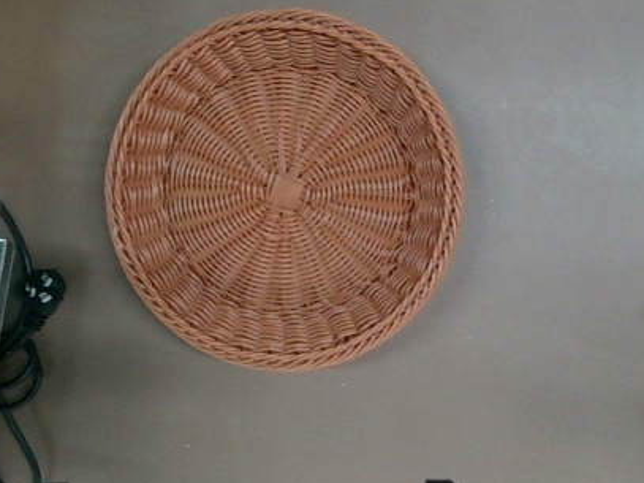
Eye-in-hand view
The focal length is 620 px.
viewer distance to the surface at (57, 233) (cm) = 56.1
measured depth of the surface at (339, 197) (cm) = 53.9
range to the basket at (285, 187) (cm) = 54.0
depth to the surface at (287, 130) (cm) = 53.6
Euclidean the surface at (339, 197)–the basket at (285, 187) (cm) = 4.8
estimated 3D distance, the surface at (57, 233) to the surface at (35, 110) (cm) = 11.1
the surface at (35, 110) depth value (cm) = 55.1
depth of the surface at (507, 262) (cm) = 55.6
